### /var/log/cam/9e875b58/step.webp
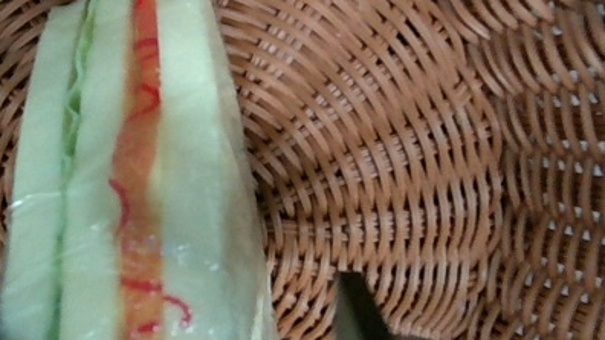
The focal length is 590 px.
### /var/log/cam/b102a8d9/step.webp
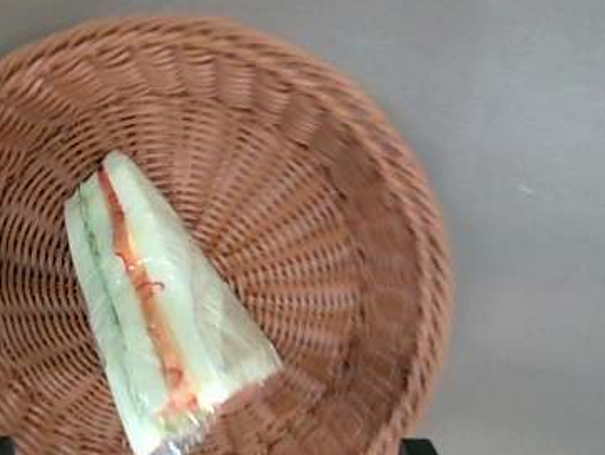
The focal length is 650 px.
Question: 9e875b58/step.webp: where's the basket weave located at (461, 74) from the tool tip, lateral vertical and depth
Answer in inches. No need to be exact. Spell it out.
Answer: Right: three inches, up: two inches and forward: one inch.

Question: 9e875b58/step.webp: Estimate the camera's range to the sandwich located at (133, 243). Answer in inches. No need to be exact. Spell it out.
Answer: Five inches.

